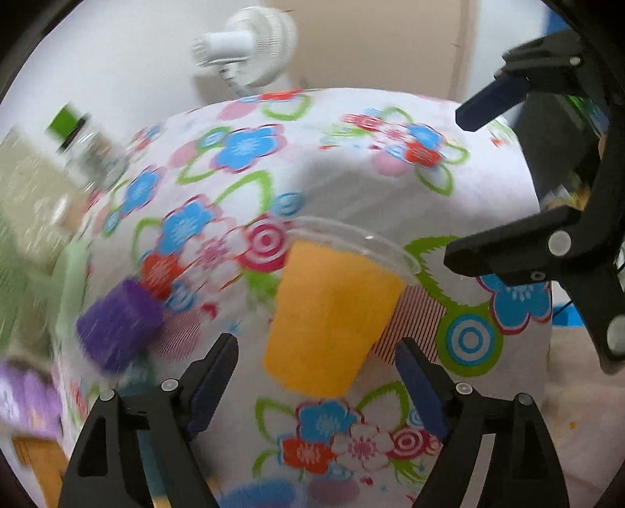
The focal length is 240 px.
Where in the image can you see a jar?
(86,152)

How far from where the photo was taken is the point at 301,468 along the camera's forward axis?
5.21 inches

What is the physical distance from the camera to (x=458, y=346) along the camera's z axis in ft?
0.462

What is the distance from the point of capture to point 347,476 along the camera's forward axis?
12.5 cm

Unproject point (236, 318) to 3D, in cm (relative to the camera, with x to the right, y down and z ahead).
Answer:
(-6.0, 3.6, 17.6)

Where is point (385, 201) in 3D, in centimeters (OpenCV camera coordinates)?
(5.8, -5.8, 18.4)

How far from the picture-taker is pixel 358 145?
0.681 ft

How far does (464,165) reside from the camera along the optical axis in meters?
0.182

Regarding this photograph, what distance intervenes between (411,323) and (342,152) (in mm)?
164

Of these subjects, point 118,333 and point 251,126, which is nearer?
point 118,333

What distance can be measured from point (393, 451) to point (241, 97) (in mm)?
795

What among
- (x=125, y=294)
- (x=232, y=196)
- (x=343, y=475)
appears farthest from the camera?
(x=232, y=196)

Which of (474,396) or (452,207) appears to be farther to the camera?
(452,207)

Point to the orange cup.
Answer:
(332, 317)

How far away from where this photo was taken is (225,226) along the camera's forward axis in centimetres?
20.4

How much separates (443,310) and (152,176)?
1.228 ft

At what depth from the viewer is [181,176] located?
0.244 meters

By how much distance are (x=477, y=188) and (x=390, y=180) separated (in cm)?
8.5

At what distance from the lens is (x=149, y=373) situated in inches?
6.89
